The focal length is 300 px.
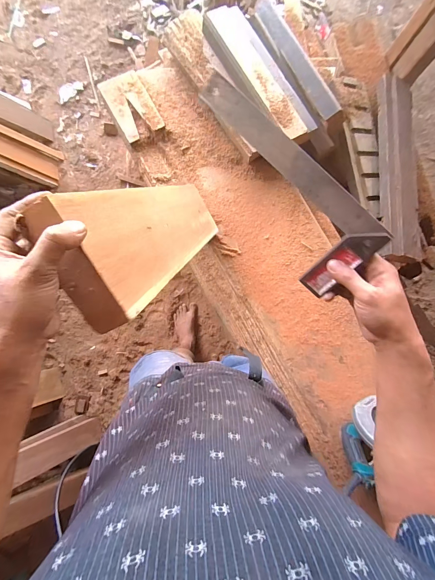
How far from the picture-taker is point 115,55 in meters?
1.504

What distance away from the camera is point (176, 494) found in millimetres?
240

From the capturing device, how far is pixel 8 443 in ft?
0.887

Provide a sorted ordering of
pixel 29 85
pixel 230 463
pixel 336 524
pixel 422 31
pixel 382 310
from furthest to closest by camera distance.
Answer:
pixel 29 85, pixel 422 31, pixel 382 310, pixel 230 463, pixel 336 524

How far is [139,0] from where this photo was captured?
5.026 ft

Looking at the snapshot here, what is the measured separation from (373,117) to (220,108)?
0.781 meters

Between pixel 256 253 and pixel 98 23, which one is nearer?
pixel 256 253

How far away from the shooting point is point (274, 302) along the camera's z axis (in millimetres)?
817

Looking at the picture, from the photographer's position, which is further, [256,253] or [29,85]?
[29,85]

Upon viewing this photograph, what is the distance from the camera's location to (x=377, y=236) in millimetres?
364

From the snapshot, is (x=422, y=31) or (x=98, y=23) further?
(x=98, y=23)

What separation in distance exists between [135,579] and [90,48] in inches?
79.08

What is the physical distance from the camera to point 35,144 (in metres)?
1.392

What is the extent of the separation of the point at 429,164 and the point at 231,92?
6.100ft

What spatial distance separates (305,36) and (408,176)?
603mm

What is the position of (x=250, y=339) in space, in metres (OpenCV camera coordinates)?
(0.089, 0.135, 0.802)

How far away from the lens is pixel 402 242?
2.638 feet

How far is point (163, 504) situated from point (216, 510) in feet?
0.136

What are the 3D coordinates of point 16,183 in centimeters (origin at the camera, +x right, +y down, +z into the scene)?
(-96.1, -50.8, 141.3)

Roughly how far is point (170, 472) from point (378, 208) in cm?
84.8

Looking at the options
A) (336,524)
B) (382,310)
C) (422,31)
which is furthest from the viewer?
(422,31)

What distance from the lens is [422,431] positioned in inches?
13.78

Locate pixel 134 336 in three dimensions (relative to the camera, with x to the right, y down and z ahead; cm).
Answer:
(-39.6, 22.2, 140.8)
